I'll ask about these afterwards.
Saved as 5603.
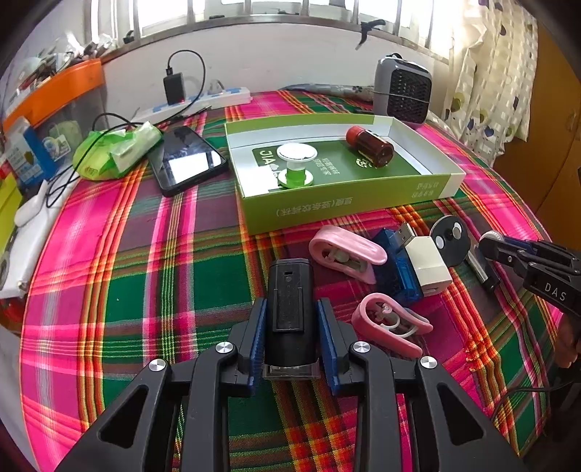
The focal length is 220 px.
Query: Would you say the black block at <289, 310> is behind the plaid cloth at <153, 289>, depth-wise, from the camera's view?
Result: no
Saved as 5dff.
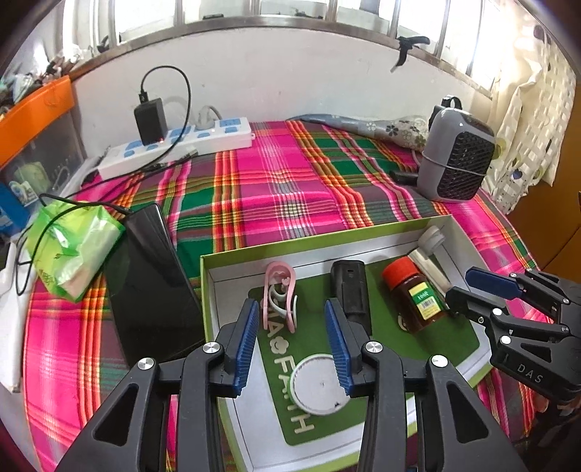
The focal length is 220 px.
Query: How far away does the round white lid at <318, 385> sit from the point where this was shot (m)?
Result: roughly 0.099 m
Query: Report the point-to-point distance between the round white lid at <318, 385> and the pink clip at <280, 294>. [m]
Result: roughly 0.072 m
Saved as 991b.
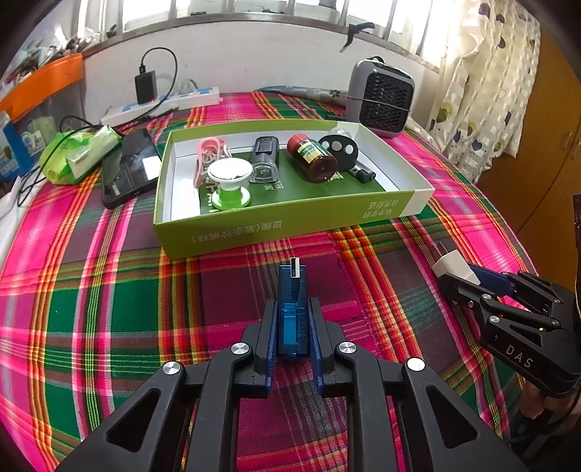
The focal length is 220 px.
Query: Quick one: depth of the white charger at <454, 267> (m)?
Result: roughly 0.145 m
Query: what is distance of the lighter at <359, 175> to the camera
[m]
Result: roughly 0.221 m
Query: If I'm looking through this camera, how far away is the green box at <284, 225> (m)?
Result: roughly 0.150 m
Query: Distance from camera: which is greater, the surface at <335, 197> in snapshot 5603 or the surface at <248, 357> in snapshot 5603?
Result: the surface at <335, 197> in snapshot 5603
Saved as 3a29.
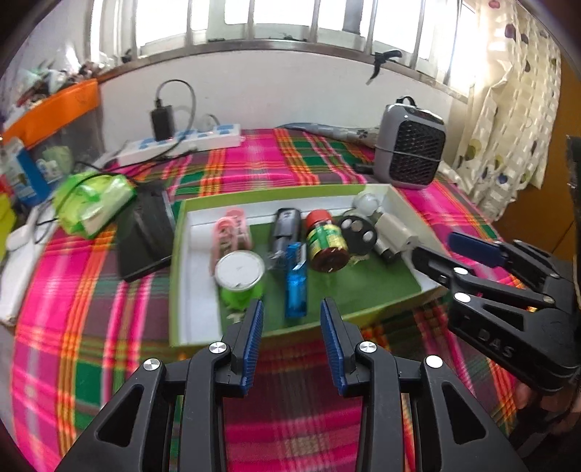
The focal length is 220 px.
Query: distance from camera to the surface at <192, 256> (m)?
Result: roughly 0.198 m
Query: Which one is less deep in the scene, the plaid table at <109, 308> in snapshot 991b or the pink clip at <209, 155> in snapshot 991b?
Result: the plaid table
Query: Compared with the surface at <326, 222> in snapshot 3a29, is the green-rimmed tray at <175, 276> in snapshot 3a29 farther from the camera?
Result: no
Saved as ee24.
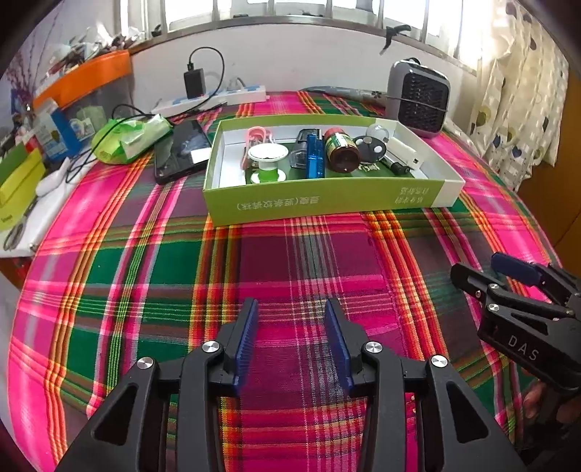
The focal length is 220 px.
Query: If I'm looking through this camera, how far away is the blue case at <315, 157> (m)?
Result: roughly 0.174 m
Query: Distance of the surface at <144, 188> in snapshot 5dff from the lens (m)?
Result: roughly 0.240 m
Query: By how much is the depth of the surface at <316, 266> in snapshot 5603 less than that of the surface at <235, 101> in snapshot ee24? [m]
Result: 0.231 m
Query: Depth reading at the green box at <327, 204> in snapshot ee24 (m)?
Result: roughly 0.165 m
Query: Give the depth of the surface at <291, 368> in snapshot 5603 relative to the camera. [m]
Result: roughly 0.090 m
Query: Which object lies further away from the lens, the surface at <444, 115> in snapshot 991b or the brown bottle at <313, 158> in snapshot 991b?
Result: the surface at <444, 115> in snapshot 991b
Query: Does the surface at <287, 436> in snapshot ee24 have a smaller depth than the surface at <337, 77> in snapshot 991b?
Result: yes
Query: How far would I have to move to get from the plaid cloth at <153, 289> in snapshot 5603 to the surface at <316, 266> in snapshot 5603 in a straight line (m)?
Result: roughly 0.115 m
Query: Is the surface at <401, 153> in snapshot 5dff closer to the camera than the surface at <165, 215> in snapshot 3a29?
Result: no
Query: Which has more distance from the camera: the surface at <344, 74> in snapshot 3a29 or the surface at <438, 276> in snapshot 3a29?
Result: the surface at <344, 74> in snapshot 3a29
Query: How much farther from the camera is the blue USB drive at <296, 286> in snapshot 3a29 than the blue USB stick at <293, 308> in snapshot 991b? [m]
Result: 0.042 m
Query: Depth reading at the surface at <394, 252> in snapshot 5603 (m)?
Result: roughly 0.129 m
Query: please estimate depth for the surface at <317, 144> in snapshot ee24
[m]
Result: roughly 0.176 m
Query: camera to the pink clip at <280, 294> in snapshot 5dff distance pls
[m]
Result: roughly 0.157 m
